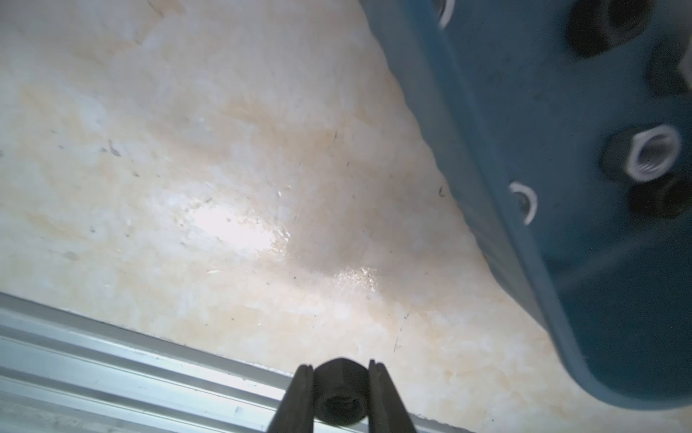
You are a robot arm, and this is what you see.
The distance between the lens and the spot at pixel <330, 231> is fourteen centimetres.
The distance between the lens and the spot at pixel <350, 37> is eleven centimetres.
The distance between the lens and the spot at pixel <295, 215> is thirteen centimetres.
